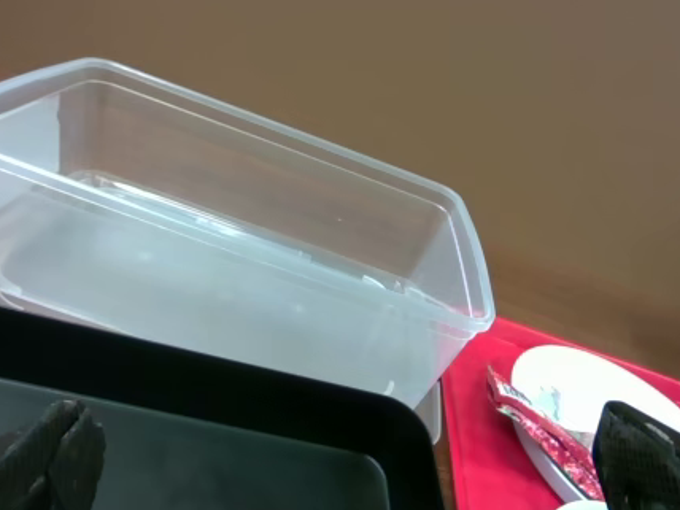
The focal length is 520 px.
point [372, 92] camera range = 54.0 cm
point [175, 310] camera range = 31.0 cm
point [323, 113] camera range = 55.2 cm
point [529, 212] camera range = 60.5 cm
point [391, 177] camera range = 41.4 cm
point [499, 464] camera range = 33.3 cm
